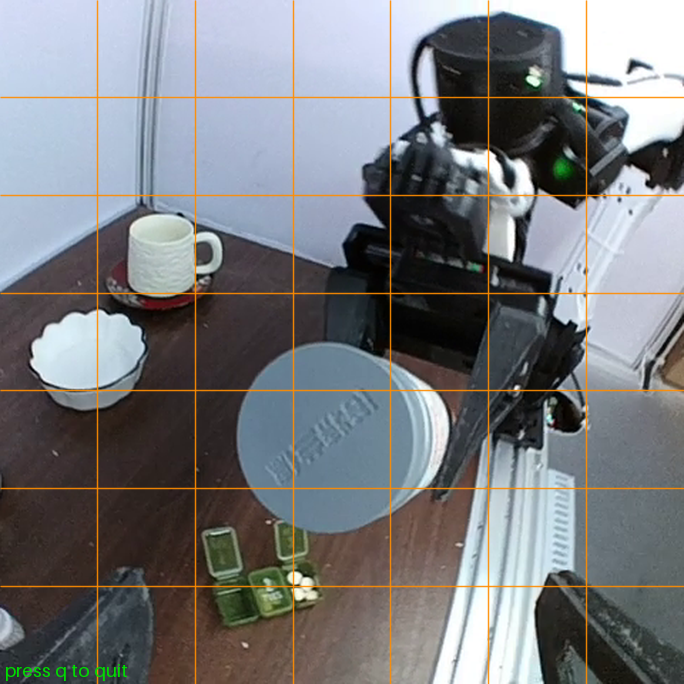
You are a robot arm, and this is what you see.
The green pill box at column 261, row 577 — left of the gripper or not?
yes
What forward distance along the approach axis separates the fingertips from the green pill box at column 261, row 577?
approx. 0.193 metres
